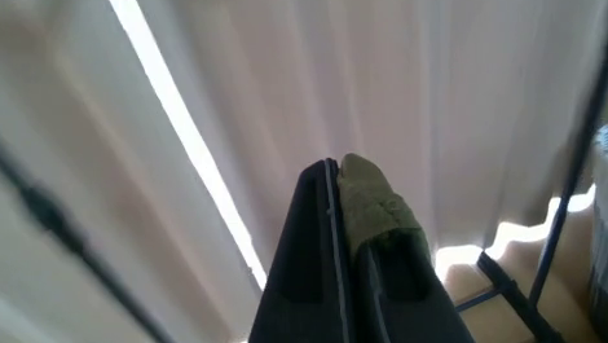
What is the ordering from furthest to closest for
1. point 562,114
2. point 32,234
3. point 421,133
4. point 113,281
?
point 562,114, point 421,133, point 32,234, point 113,281

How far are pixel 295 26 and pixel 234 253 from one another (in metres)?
0.439

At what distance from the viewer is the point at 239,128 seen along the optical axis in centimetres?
68.8

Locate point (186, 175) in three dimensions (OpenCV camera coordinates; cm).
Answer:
(-18.1, 0.6, 65.8)

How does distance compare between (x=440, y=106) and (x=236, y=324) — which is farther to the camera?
(x=236, y=324)

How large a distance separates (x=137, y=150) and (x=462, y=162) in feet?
2.214

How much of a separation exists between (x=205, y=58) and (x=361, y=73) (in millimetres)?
273

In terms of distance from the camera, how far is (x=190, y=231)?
780 mm

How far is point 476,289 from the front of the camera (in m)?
1.112

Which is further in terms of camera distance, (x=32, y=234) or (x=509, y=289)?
(x=509, y=289)

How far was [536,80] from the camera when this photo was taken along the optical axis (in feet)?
2.823

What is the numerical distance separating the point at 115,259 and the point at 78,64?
33.5 centimetres

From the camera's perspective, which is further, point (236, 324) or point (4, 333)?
point (236, 324)

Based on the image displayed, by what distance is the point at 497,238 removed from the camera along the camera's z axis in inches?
46.19

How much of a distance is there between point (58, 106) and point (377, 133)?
1.732ft

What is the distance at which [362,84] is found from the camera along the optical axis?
741 millimetres

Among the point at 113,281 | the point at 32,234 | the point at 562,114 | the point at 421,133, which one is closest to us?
the point at 113,281

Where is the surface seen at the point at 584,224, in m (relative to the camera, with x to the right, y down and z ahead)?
(0.808, 0.153, 1.193)

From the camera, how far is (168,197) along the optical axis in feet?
2.354

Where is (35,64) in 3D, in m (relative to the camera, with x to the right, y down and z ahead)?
(-0.337, -0.135, 0.537)

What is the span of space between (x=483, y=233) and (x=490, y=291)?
155 mm

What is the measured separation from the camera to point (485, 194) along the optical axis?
1026 millimetres

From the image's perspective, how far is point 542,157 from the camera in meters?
1.017
